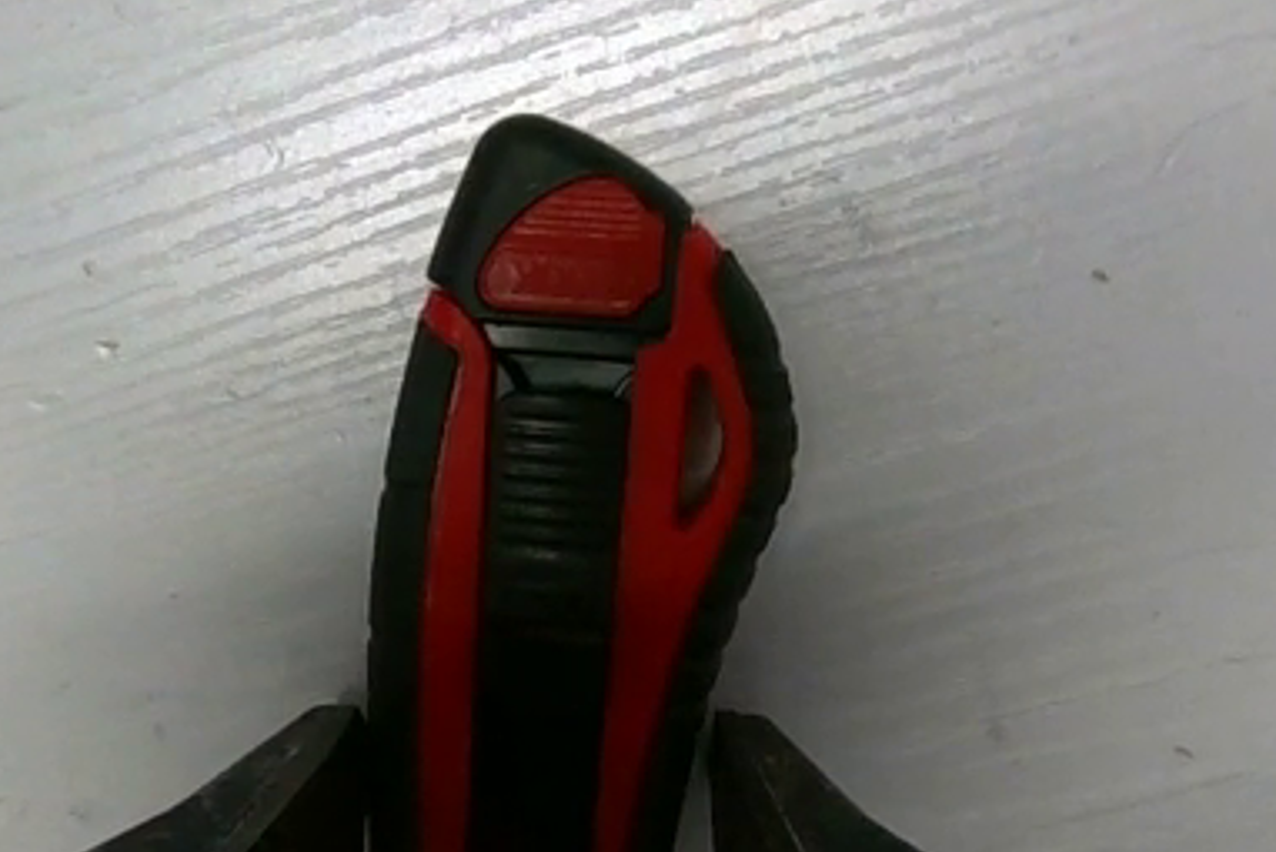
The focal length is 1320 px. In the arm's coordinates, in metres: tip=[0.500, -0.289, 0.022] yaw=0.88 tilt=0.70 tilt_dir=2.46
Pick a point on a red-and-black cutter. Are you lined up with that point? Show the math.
Red-and-black cutter: pixel (592, 436)
Spot straight below the gripper: (532, 744)
Error right in the picture ≈ 0.006 m
Error up in the picture ≈ 0.036 m
Picture right, in the arm's axes = (cos(yaw), sin(yaw)) = (cos(0.88), sin(0.88)) = (0.637, 0.771)
Picture up, in the arm's axes = (-sin(yaw), cos(yaw)) = (-0.771, 0.637)
Move = error right · picture right + error up · picture up = 0.006 · (0.637, 0.771) + 0.036 · (-0.771, 0.637) = (-0.024, 0.028) m
Target = tip + move = (0.500, -0.289) + (-0.024, 0.028) = (0.476, -0.261) m
Length of the move = √((-0.024)² + 0.028²) = 0.037 m
Lined up (within 0.02 m)? 0.037 ≥ 0.02, so no
